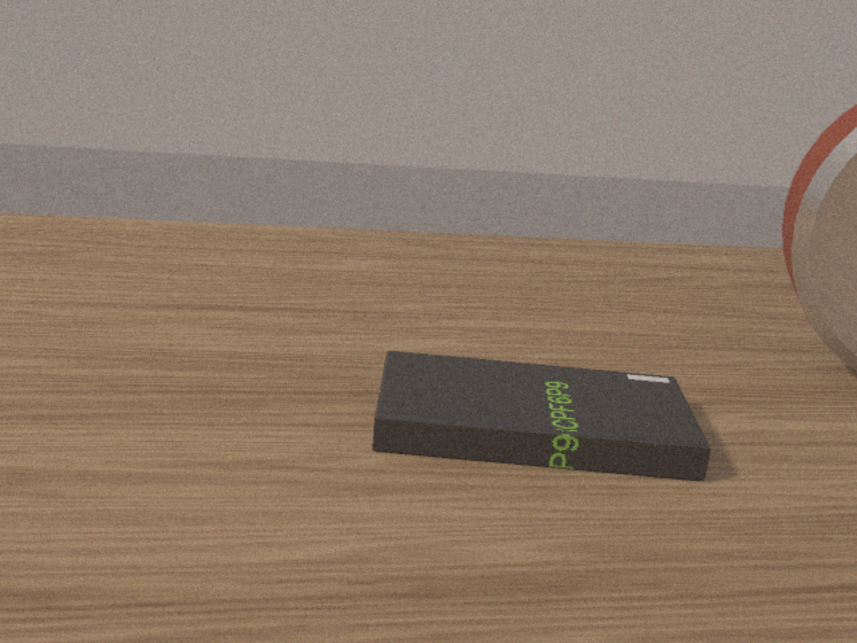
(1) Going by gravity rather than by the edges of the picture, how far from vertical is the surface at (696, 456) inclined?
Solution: approx. 0°
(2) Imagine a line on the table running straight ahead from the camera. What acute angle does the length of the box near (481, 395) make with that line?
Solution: approx. 90°
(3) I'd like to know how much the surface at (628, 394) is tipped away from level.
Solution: approx. 0°
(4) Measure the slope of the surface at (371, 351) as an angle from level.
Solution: approx. 0°
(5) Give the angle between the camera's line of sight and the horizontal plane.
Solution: approx. 19°
